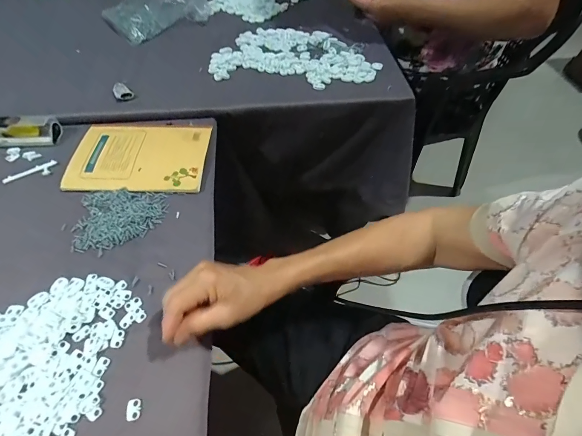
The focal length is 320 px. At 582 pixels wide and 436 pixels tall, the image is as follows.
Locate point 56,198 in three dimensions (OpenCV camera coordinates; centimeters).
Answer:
(-35.3, -3.0, 47.6)

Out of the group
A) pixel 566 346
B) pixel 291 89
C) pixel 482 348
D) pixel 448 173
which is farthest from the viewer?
pixel 448 173

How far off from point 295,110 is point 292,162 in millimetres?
170

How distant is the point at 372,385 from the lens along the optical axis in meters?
0.297

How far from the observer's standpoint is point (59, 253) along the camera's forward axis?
420 mm

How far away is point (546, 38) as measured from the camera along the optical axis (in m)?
0.748

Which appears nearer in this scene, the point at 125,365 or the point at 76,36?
the point at 125,365

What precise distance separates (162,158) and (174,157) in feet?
0.060

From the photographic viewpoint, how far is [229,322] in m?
0.315

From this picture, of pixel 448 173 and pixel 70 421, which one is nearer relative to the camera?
pixel 70 421

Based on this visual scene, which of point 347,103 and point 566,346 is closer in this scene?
point 566,346

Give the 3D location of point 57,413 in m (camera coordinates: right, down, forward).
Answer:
(-0.227, 0.190, 0.308)

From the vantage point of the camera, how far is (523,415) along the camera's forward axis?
0.190m

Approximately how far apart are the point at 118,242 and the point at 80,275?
0.190ft

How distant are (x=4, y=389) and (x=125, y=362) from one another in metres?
0.112

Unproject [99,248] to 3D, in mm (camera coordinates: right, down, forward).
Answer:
(-255, 40, 421)

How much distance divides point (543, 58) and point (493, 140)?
33.59 inches

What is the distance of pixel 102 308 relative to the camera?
37.0 cm

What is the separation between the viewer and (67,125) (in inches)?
22.26

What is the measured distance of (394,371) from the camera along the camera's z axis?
307 mm

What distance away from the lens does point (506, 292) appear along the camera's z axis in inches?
10.20

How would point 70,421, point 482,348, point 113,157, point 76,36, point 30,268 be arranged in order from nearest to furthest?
point 482,348, point 70,421, point 30,268, point 113,157, point 76,36

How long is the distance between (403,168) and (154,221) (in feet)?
1.865
